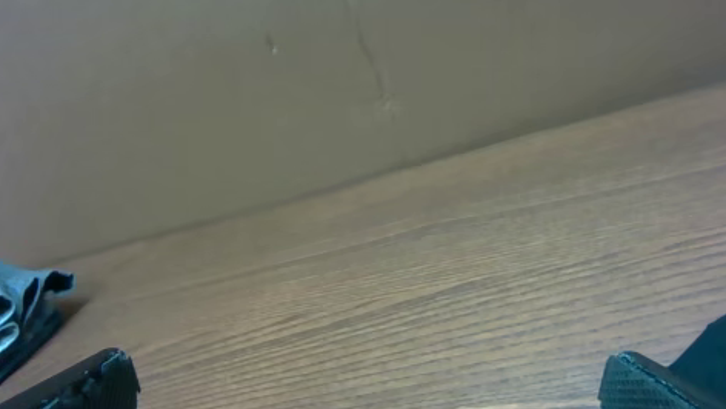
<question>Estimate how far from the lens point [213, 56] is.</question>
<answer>59.1 centimeters, roughly.</answer>
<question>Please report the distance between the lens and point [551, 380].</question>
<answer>Roughly 29.8 centimeters.</answer>
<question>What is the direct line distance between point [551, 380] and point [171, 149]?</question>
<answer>It comes to 56.0 centimeters.</answer>
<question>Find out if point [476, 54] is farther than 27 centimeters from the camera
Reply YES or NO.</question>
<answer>YES</answer>
